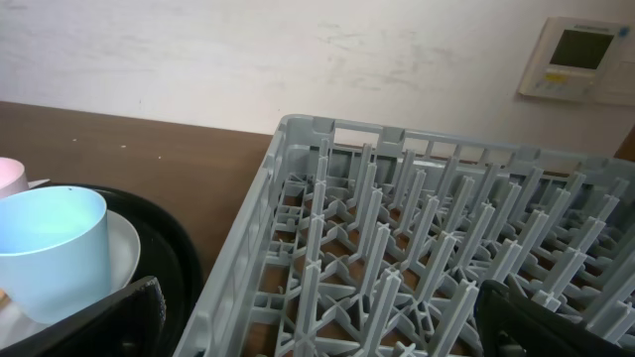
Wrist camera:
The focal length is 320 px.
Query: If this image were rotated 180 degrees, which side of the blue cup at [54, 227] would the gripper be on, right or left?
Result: left
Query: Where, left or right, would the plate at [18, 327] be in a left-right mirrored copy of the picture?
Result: right
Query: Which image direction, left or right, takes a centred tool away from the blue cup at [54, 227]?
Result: right
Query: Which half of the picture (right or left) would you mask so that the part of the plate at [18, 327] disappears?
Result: left
